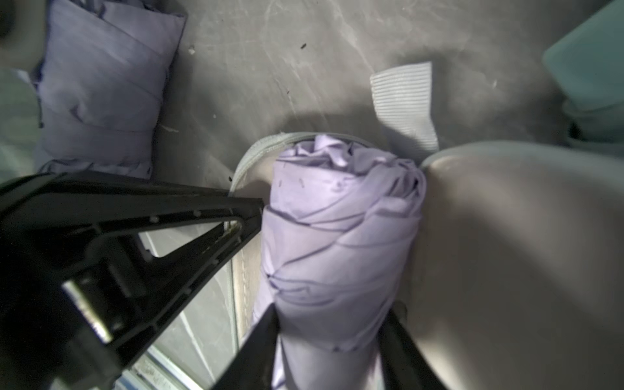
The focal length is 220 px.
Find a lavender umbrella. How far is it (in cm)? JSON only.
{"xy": [340, 229], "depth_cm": 7.3}
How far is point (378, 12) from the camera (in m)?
0.100
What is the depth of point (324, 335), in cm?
7.6
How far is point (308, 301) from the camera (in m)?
0.076
